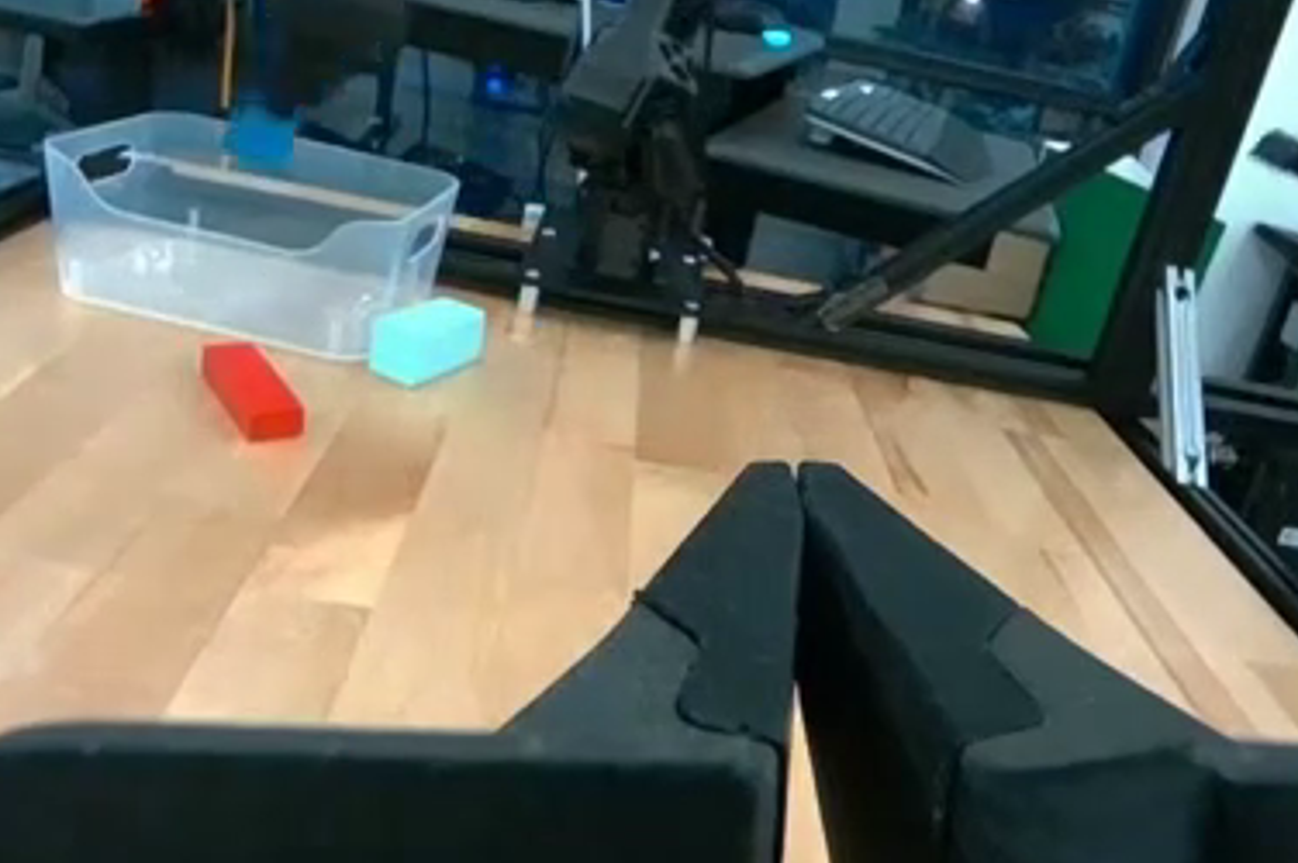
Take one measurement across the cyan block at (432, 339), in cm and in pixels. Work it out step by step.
True span ≈ 6.8 cm
Endpoints: (369, 360), (484, 322)
Apparent span = √((484 − 369)² + (360 − 322)²) = 121 px
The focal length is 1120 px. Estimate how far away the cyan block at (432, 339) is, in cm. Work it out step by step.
Depth = focal length × true span ÷ apparent span = 1120 × 6.8 ÷ 121 = 62.9 cm
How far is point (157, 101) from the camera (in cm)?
230.7
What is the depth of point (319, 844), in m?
0.035
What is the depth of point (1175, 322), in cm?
75.5
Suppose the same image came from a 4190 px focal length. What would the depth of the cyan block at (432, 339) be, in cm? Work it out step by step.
Depth = focal length × true span ÷ apparent span = 4190 × 6.8 ÷ 121 = 235.5 cm
